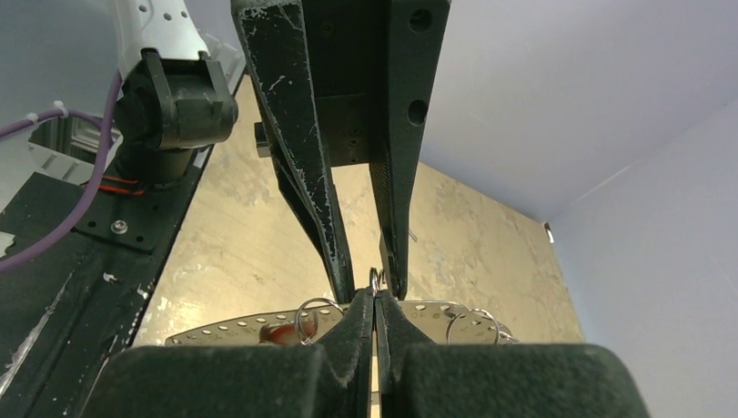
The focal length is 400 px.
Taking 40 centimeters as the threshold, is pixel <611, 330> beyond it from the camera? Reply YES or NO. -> YES
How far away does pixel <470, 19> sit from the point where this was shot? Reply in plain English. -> Estimated at 59.9 centimeters.
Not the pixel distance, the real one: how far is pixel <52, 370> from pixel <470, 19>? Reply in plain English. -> My estimate is 64.2 centimeters.
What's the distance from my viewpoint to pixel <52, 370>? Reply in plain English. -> Looks like 29.6 centimeters.
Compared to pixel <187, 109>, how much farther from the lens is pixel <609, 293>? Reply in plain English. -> My estimate is 40.4 centimeters.
